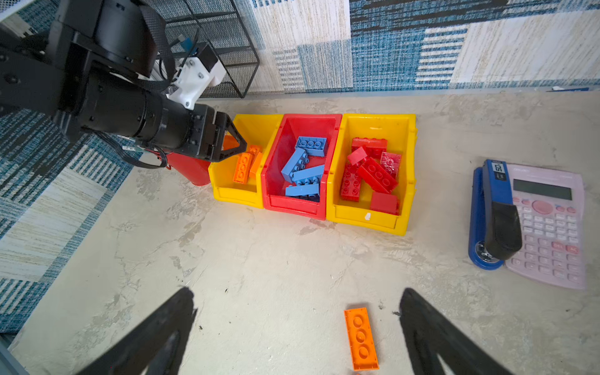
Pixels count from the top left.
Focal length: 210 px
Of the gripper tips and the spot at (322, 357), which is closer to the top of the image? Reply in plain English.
The gripper tips are nearer the top of the image than the spot at (322, 357).
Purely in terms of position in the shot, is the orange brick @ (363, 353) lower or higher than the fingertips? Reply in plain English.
The orange brick @ (363, 353) is lower in the shot.
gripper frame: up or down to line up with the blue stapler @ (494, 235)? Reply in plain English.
To aim directly at the blue stapler @ (494, 235), the end effector must shift, in its own frame, down.
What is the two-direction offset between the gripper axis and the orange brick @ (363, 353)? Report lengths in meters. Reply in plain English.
The in-plane displacement from the gripper axis to the orange brick @ (363, 353) amounts to 0.09 m right and 0.22 m down.
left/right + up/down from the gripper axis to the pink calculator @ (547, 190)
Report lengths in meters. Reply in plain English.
It's 0.36 m right and 0.05 m down in the gripper's frame.
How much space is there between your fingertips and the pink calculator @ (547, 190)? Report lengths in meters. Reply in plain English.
Looks like 0.41 m.
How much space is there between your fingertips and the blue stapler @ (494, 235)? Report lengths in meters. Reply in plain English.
Looks like 0.29 m.
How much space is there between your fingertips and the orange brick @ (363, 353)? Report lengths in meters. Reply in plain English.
Looks like 0.26 m.
